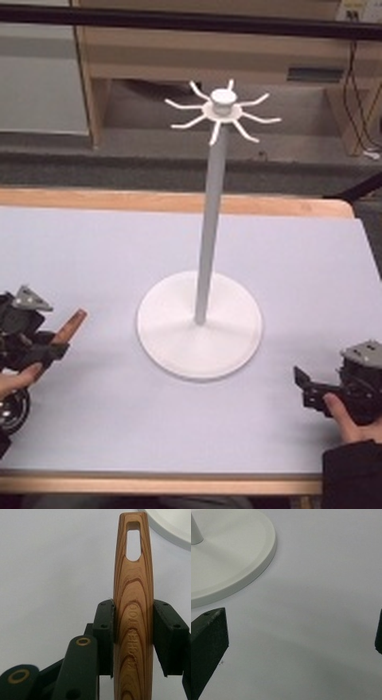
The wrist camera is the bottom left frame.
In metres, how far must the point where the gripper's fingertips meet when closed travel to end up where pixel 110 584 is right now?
0.077

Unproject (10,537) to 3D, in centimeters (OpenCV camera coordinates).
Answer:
(-9.7, -7.7, 21.1)

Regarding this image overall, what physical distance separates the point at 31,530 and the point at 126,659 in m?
0.192

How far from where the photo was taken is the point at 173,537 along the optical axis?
188 millimetres

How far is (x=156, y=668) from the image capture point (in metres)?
0.154

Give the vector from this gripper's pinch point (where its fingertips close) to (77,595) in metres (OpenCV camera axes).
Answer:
(-0.040, -0.016, 0.071)

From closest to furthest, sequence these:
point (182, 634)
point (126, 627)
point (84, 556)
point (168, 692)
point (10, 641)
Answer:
point (182, 634) → point (126, 627) → point (168, 692) → point (10, 641) → point (84, 556)

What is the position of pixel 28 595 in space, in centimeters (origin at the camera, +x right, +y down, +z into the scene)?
(-6.9, -0.9, 18.7)

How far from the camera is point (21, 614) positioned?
7.17 inches

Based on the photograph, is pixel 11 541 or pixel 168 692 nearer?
pixel 168 692

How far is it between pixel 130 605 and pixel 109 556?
0.116 meters

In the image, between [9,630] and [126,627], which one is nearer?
[126,627]

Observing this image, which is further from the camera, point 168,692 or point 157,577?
point 157,577

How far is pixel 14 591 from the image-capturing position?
19.0 centimetres

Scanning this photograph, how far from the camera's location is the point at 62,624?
0.175m

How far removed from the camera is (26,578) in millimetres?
194

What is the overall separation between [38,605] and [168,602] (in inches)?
5.28

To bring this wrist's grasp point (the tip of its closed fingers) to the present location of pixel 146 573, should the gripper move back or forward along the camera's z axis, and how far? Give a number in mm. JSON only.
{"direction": "back", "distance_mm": 20}

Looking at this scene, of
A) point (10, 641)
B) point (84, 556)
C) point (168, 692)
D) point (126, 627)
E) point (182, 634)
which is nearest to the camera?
point (182, 634)

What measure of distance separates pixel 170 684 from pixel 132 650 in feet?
0.296

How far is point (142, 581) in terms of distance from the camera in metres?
0.091

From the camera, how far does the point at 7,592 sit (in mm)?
191

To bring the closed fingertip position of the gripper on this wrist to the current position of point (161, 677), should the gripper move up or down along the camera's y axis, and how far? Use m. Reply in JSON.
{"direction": "down", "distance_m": 0.059}

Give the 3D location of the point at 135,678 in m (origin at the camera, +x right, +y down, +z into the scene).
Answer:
(0.021, 0.039, 0.089)

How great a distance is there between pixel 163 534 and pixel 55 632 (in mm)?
162

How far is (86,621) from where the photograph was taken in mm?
174

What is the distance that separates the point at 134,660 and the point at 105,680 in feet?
0.253
